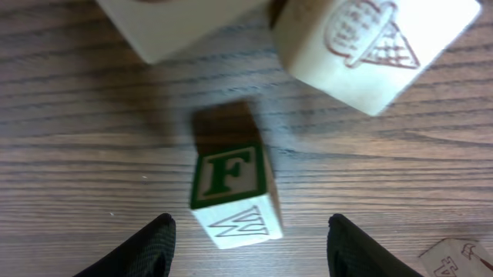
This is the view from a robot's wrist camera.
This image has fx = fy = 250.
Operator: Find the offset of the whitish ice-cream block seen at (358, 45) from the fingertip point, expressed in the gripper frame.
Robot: The fingertips need to go 2.5 cm to the right, 6.7 cm up and 1.4 cm back.
